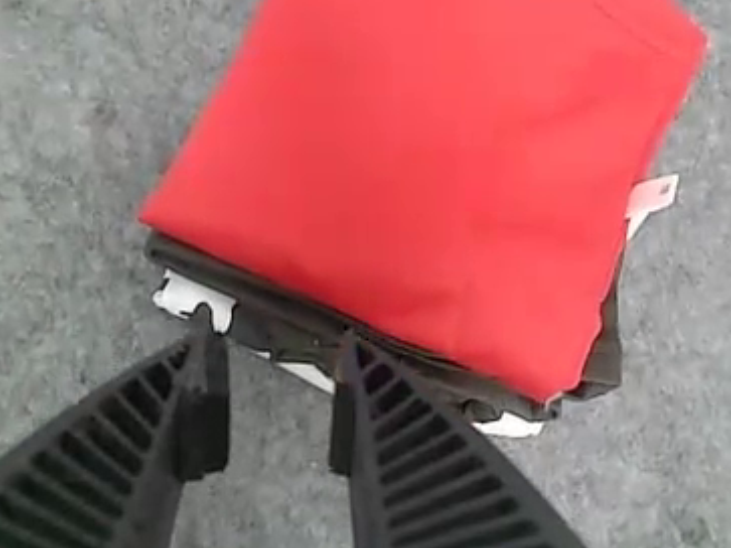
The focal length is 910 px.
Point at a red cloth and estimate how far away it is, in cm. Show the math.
Pixel: (429, 129)
Endpoints: (255, 16), (624, 201)
Size in pixels = sqrt((624 - 255)^2 + (201 - 16)^2) = 413 px
Physical size: about 13.4 cm
Distance = focal length * physical size / size in pixels = 910 * 13.4 / 413 = 29.5 cm
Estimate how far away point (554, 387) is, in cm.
27.1
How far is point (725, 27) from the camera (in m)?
0.404
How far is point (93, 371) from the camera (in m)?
0.296
